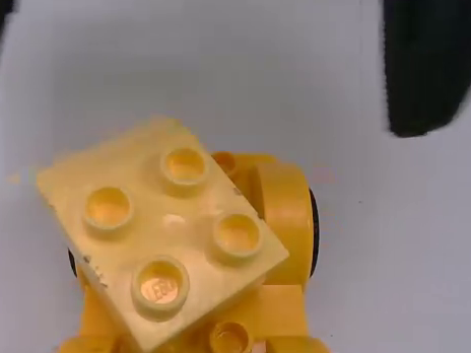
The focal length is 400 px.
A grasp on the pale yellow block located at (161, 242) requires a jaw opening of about three centimetres.
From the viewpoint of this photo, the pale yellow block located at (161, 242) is seven centimetres away.
